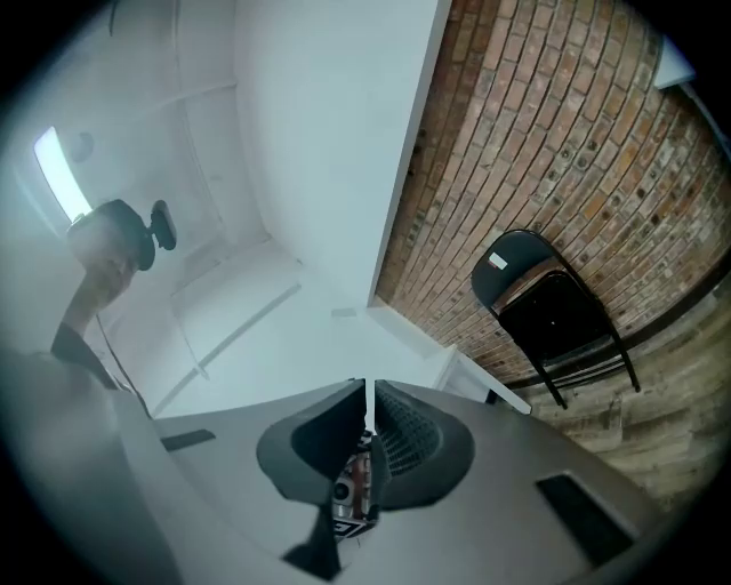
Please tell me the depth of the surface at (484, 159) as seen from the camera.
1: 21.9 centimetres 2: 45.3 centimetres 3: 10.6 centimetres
2
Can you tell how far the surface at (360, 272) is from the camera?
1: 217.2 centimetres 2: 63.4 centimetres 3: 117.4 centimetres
3
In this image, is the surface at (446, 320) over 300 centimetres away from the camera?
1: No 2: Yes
1
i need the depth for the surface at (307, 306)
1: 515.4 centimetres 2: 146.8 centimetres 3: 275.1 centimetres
2
